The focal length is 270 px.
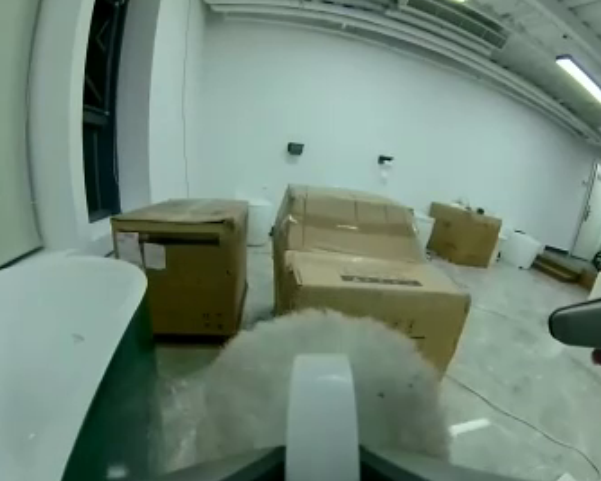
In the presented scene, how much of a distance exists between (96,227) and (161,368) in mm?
861

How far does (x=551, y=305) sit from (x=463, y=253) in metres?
1.110

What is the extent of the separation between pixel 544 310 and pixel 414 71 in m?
2.936

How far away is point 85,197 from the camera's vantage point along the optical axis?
975 mm

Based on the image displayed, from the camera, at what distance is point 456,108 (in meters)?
3.140

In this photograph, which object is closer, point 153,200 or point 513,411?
point 513,411

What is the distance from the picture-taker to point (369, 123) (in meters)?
3.091

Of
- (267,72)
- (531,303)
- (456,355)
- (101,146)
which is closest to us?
(456,355)

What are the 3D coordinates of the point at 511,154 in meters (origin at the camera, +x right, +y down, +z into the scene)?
(2.949, -1.399, 3.357)

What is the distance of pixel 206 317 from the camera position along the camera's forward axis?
101.2cm

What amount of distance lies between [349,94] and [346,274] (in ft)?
9.393

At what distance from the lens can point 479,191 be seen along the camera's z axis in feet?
11.336

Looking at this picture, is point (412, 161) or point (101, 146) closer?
point (101, 146)

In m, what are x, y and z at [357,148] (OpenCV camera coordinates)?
(0.636, -1.074, 3.154)

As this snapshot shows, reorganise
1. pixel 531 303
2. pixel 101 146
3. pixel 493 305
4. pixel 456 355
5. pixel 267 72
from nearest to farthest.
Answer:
pixel 456 355 < pixel 101 146 < pixel 493 305 < pixel 531 303 < pixel 267 72

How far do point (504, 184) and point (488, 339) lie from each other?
319.5 cm

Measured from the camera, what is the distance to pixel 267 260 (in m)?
2.291

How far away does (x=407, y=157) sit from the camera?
10.631ft

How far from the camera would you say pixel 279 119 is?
9.714ft

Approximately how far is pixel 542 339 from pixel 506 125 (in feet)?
10.537

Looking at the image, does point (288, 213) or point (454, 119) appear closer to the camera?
point (288, 213)

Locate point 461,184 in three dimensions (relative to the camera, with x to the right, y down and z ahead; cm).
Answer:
(212.6, -83.6, 340.5)

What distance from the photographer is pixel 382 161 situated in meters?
3.210
